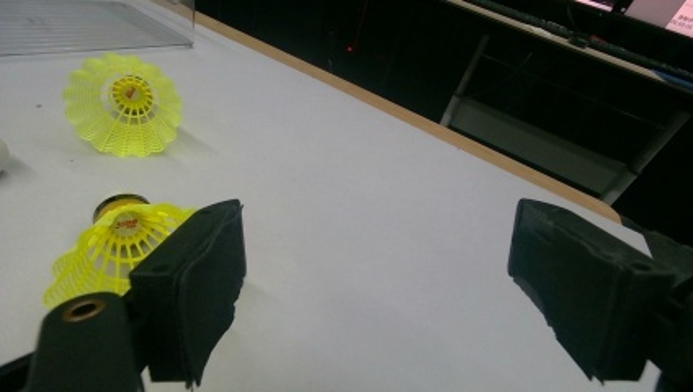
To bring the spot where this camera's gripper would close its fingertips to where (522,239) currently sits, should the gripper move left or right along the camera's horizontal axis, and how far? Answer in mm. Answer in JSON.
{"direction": "right", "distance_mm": 36}

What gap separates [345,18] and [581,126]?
122.8 centimetres

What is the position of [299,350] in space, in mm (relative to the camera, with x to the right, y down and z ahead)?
(-21, 71, 164)

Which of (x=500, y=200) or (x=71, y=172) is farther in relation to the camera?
(x=500, y=200)

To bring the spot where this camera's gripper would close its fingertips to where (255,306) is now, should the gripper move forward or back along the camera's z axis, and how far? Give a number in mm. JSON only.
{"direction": "forward", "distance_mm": 63}

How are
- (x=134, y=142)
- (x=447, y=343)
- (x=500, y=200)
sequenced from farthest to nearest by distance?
(x=500, y=200), (x=134, y=142), (x=447, y=343)

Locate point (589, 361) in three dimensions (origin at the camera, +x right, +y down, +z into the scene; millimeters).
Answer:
(48, 33, 70)

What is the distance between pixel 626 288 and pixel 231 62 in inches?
17.13

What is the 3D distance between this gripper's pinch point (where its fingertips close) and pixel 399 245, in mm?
135

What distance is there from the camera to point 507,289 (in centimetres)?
23.6

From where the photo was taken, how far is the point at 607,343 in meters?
0.07

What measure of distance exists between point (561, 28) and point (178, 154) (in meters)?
1.39

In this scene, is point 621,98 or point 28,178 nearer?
point 28,178

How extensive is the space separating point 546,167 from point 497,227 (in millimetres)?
1567

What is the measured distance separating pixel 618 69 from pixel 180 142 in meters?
1.18

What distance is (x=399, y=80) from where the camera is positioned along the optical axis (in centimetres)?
163.0

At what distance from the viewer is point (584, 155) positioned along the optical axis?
155.5 cm

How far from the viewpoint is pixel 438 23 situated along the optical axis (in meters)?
1.48

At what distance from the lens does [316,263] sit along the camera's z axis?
8.20 inches

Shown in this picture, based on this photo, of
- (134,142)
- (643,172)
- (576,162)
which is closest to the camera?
(134,142)

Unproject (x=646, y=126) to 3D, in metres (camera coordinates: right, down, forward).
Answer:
(1.208, -0.279, 1.418)

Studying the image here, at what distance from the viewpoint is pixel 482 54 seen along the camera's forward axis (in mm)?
1486

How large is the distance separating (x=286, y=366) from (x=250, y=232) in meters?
0.08

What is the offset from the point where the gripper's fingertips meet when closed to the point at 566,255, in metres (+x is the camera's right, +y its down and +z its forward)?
(0.038, 0.006, -0.037)

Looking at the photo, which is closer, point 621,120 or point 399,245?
point 399,245

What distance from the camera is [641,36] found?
1360mm

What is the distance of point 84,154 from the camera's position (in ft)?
0.74
